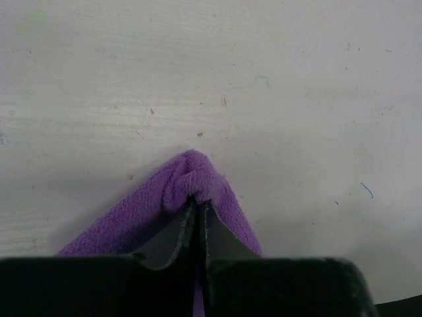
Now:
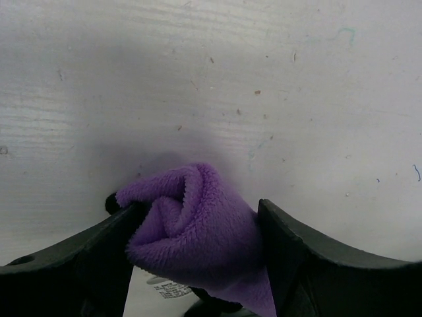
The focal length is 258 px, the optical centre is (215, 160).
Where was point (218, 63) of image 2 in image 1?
[158, 113]
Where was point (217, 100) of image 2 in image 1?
[163, 146]
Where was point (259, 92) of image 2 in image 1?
[201, 134]
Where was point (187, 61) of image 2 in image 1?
[129, 114]
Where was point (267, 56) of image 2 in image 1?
[201, 103]
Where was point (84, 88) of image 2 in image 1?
[27, 149]
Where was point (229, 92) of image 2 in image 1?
[174, 137]
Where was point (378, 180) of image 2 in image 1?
[336, 203]
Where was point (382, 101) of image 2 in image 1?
[310, 129]
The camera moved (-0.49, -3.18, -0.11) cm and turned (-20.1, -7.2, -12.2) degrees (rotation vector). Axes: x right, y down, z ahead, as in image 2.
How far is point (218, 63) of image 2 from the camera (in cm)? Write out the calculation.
Match in image 1: (158, 113)
Lens distortion: small
Without the rotation = (158, 113) rotated by (20.1, 7.2, 12.2) degrees = (209, 1)
Parallax in y = 1 - 63 = -62 px
Pixels from centre = 1 - 160 = -159 px
Depth = (focal length * move down - pixels from centre * move ahead) / parallax = (258 * (-3.18) - (-159) * (-0.11)) / (-62) = (-820.44 - 17.49) / (-62) = -837.93 / (-62) = 13.5 cm
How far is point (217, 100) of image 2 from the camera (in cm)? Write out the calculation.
Match in image 1: (163, 146)
Lens distortion: small
Without the rotation = (163, 146) rotated by (20.1, 7.2, 12.2) degrees = (208, 43)
Parallax in y = 43 - 100 = -57 px
Pixels from centre = 43 - 160 = -117 px
Depth = (focal length * move down - pixels from centre * move ahead) / parallax = (258 * (-3.18) - (-117) * (-0.11)) / (-57) = (-820.44 - 12.87) / (-57) = -833.31 / (-57) = 14.6 cm
